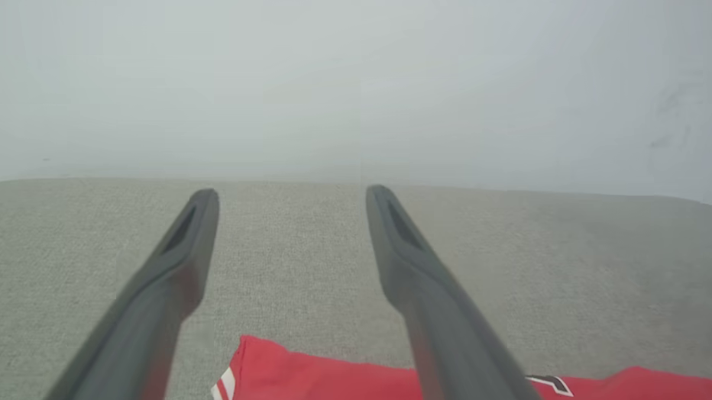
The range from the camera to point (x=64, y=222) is 33.8 cm.
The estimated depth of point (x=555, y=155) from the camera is 75.4 cm.
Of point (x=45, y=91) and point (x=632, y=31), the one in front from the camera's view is point (x=45, y=91).
